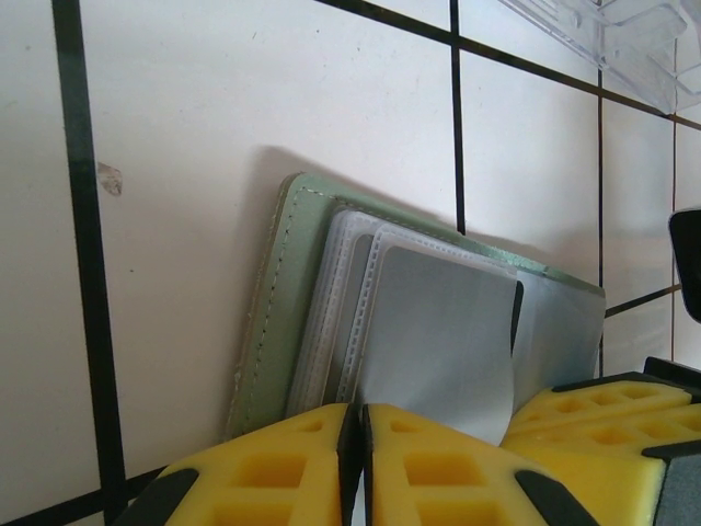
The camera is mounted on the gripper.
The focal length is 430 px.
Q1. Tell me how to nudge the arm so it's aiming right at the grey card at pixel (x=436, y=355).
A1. Approximately 2.0 centimeters to the right and 0.6 centimeters up.

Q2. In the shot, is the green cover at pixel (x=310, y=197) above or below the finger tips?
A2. The green cover at pixel (x=310, y=197) appears above the finger tips in the shot.

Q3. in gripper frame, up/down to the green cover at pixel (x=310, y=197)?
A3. I'd say 4.4 centimeters up.

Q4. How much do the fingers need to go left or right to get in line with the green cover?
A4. Looks like 1.0 centimeters to the left.

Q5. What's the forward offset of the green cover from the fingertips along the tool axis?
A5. 2.0 centimeters in the pointing direction.

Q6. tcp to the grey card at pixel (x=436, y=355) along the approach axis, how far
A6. 1.6 centimeters in the pointing direction.

